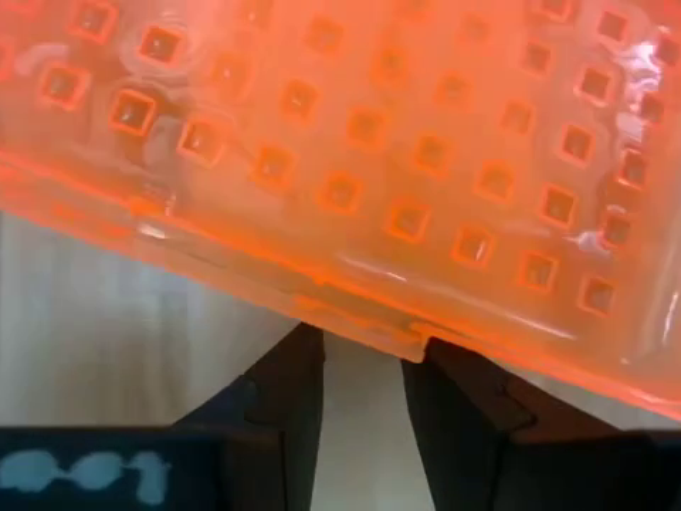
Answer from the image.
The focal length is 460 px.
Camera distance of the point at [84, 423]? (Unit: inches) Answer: 4.0 in
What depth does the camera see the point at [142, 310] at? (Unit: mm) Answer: 105 mm
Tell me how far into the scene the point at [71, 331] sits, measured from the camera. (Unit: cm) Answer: 10.3 cm
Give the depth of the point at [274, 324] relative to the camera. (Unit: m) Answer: 0.109 m
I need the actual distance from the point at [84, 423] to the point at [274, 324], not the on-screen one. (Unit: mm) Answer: 48 mm
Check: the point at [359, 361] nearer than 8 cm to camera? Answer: Nope
